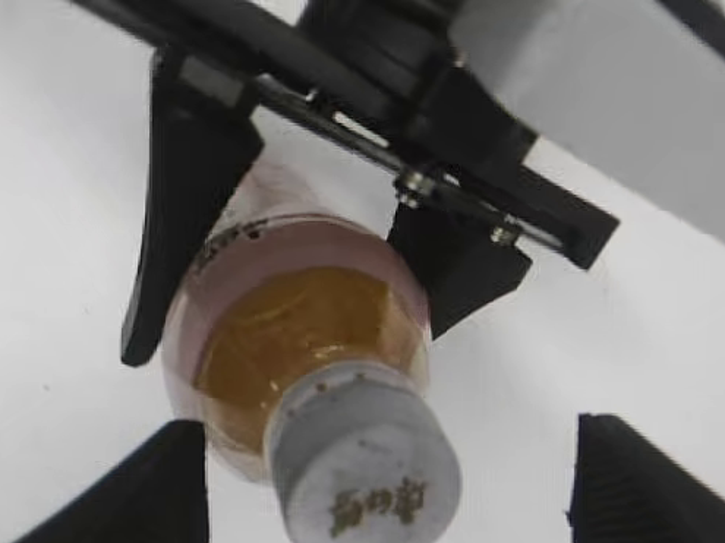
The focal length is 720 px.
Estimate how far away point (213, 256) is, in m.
0.151
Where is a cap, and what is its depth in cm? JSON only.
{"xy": [362, 461], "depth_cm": 10.4}
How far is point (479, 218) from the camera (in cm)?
18.4
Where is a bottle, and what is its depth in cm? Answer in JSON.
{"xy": [298, 335], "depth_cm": 13.1}
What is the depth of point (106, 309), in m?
0.305
